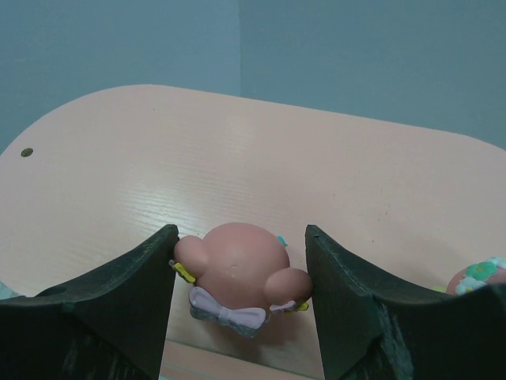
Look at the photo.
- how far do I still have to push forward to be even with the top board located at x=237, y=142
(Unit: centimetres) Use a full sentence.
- Counting only the direction the gripper points, the top board located at x=237, y=142 is ahead of the jaw tips by 9.0 centimetres.
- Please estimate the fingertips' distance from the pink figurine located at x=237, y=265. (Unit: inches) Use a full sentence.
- Measured at the fingertips, my distance to the pink figurine located at x=237, y=265 is 1.3 inches.
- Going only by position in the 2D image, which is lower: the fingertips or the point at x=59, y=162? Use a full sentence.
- The fingertips are lower in the 2D image.
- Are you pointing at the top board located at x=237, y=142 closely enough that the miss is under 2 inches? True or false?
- True
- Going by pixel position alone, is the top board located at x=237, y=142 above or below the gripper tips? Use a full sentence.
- In the photo, the top board located at x=237, y=142 is above the gripper tips.
